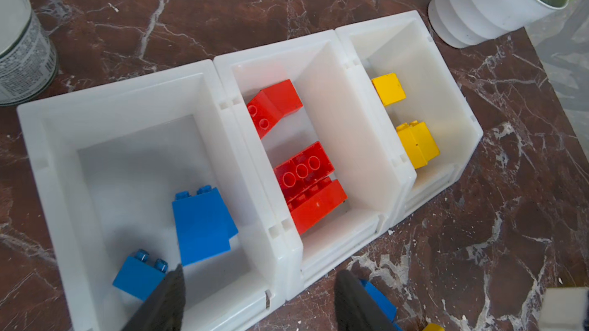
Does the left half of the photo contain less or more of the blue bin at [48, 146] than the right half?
more
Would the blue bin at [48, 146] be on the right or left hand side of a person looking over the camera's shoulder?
left
